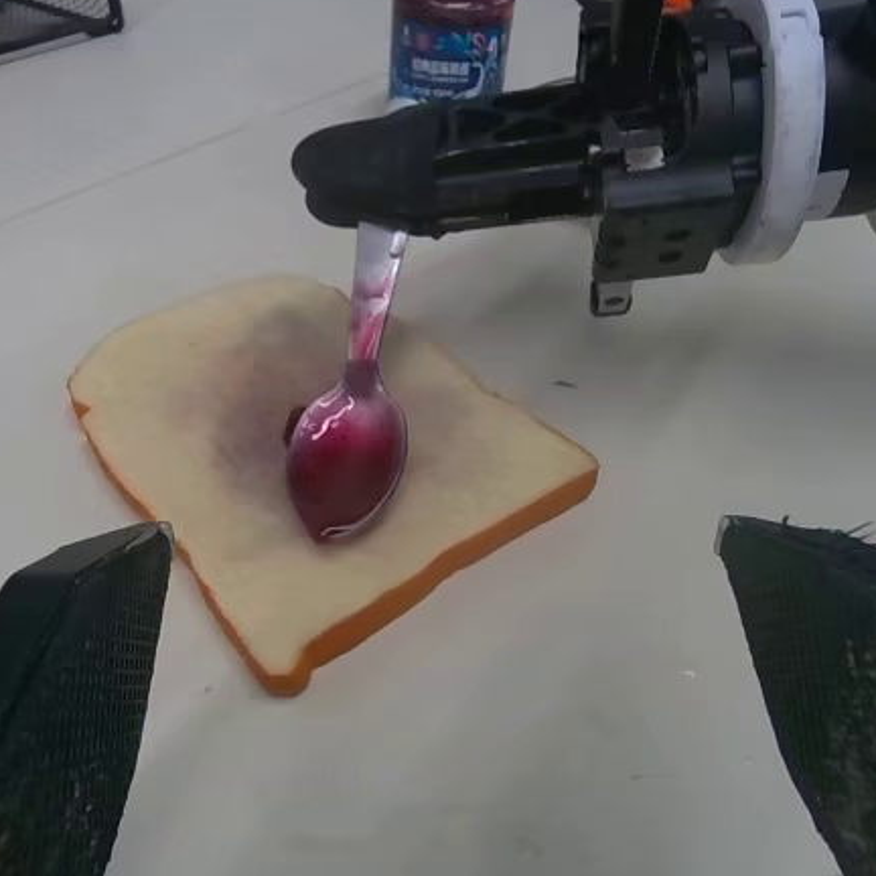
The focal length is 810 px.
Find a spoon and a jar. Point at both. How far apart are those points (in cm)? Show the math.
Spoon: at (345, 461), depth ~ 18.8 cm
Jar: at (449, 27), depth ~ 34.9 cm
Gap in the image plane ~ 20.0 cm
Depth gap = 34.9 - 18.8 = 16.1 cm
Distance = sqrt(gap in the image plane**2 + depth gap**2) = sqrt(20.0**2 + 16.1**2) = 25.7 cm
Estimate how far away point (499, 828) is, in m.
0.158
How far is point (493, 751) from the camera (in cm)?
17.0
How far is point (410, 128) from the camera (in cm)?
18.9
